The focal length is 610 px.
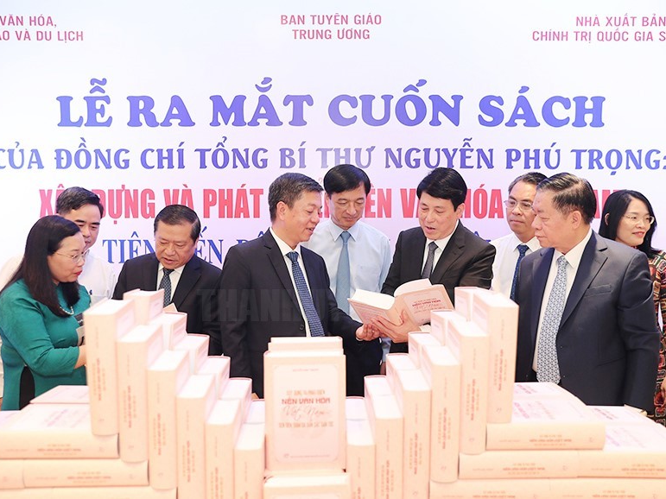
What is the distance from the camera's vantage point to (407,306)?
2435 mm

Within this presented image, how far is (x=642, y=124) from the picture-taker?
3.84m

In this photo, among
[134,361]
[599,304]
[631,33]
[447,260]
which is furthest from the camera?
[631,33]

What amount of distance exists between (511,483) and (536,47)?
3095mm

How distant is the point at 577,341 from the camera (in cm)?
234

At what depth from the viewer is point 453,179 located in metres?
2.91

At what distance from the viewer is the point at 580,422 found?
4.74 ft

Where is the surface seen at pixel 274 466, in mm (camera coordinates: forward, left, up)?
(1444, 140, -517)

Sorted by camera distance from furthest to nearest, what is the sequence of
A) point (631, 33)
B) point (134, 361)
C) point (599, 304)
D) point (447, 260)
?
1. point (631, 33)
2. point (447, 260)
3. point (599, 304)
4. point (134, 361)

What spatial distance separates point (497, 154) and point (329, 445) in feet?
9.30

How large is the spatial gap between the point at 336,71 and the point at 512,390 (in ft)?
9.37

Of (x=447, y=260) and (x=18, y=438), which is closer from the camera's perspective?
(x=18, y=438)

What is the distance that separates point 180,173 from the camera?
387cm

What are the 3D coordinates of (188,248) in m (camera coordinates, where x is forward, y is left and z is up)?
(2.99, 0.71, 0.01)

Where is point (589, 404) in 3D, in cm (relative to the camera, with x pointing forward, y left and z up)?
(238, -101, -61)

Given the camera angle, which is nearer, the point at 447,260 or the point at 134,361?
the point at 134,361

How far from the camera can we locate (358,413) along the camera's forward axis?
1.64 m

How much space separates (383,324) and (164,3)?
2607 mm

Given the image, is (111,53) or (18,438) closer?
(18,438)

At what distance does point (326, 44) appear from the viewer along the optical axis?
3.82m

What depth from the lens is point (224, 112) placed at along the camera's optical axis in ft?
12.6

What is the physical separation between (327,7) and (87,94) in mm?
1615

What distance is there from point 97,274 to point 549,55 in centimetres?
305
